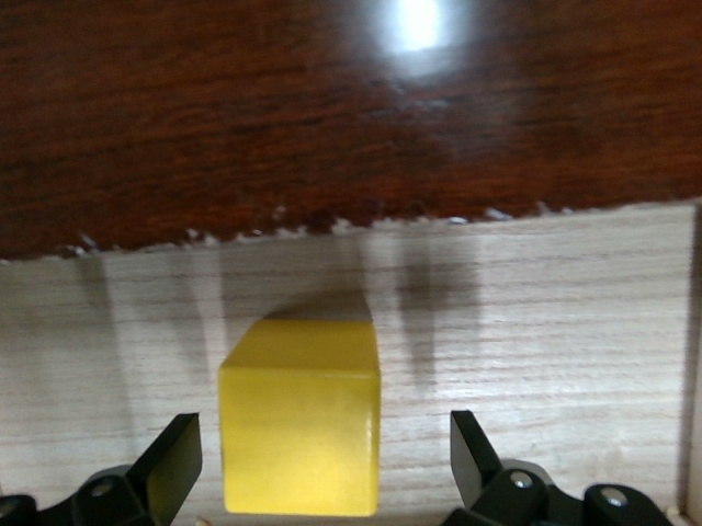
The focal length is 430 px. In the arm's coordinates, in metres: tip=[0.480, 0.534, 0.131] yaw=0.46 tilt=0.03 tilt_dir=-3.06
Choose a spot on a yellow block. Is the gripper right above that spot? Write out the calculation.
Yellow block: pixel (298, 414)
Where the gripper would land: (325, 419)
Error right in the picture ≈ -0.005 m
Error up in the picture ≈ 0.019 m
Picture right, in the arm's axes = (cos(yaw), sin(yaw)) = (cos(0.46), sin(0.46)) = (0.896, 0.444)
Picture up, in the arm's axes = (-sin(yaw), cos(yaw)) = (-0.444, 0.896)
Move = error right × picture right + error up × picture up = -0.005 × (0.896, 0.444) + 0.019 × (-0.444, 0.896) = (-0.013, 0.015) m
Goal = tip + move = (0.480, 0.534) + (-0.013, 0.015) = (0.467, 0.549) m
Length of the move = √((-0.013)² + 0.015²) = 0.01985 m
Lined up (within 0.02 m)? 0.01985 < 0.02, so yes
